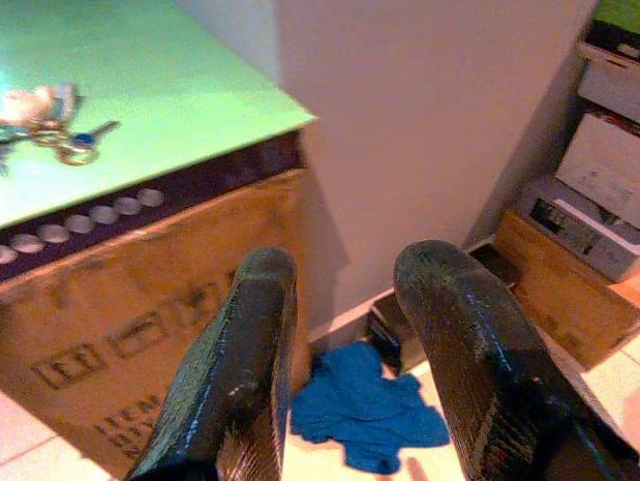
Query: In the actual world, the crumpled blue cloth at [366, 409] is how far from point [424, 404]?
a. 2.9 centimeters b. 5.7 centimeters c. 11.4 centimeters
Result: c
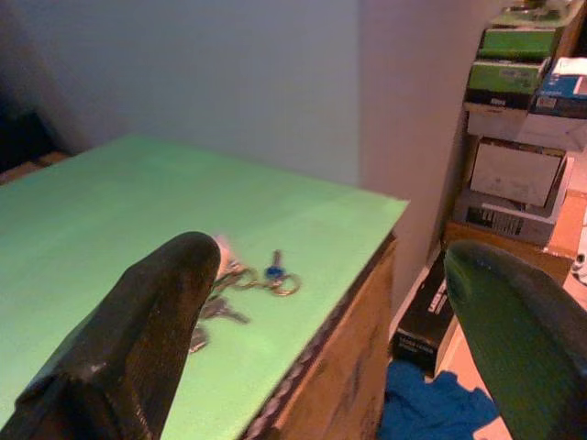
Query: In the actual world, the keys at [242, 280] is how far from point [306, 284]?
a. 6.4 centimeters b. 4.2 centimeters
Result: a
